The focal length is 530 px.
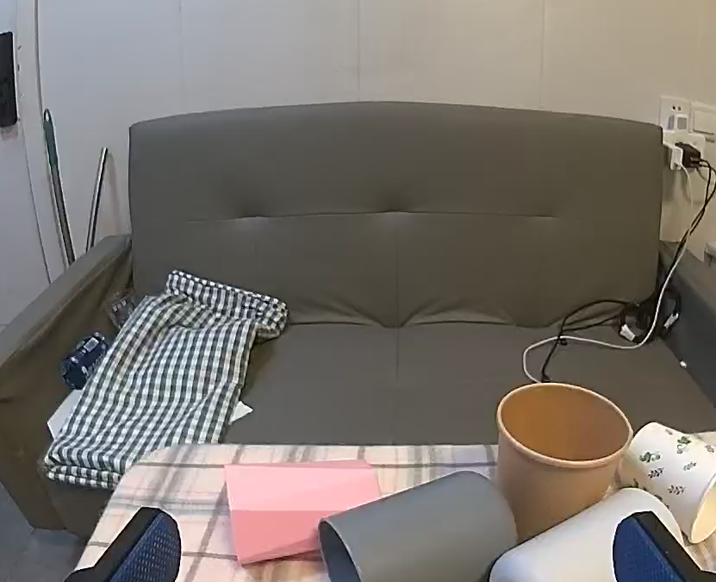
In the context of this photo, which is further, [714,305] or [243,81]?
[243,81]

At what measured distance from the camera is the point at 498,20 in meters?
1.02

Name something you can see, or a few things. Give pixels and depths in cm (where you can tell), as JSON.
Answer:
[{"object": "checked cloth", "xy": [165, 378], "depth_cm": 83.9}, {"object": "brown paper cup", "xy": [559, 455]}, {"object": "pink box", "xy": [299, 507], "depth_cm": 29.3}, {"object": "leaf-patterned paper cup", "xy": [687, 477], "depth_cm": 29.5}, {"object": "grey sofa", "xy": [398, 257], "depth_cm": 108.1}, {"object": "white cup", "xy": [575, 576], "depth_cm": 22.4}]

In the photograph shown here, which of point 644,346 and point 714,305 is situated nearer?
point 714,305

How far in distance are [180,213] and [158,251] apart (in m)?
0.10

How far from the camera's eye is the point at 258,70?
1095 mm

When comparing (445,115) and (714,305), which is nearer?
(714,305)

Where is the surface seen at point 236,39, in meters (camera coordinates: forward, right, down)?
(1.069, -0.274, -0.566)

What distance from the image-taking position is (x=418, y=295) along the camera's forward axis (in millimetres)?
1091

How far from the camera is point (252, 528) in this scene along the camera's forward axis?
286mm

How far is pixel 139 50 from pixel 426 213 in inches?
30.46

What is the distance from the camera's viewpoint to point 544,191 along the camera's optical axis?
1035 millimetres

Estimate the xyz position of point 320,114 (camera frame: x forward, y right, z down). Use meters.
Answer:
(1.039, -0.080, -0.361)

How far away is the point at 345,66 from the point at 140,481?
3.152 feet

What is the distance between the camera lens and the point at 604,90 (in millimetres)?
1059

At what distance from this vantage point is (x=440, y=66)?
1074mm

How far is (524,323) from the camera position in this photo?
1.09 m

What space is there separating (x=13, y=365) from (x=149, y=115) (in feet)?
2.17
